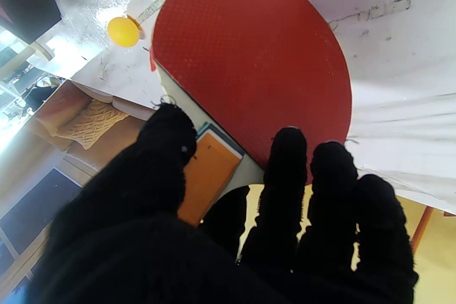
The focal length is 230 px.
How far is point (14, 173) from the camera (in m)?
0.806
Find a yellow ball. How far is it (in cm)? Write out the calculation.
Location: (122, 29)
Opposite edges: (115, 43), (131, 20)
Size in the image = √((131 - 115)² + (43 - 20)²) = 28 px
Physical size ≈ 3.9 cm
Depth = focal length × physical size / size in the image = 230 × 3.9 / 28 = 32.0 cm
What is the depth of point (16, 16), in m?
0.339
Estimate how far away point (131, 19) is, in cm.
32.5
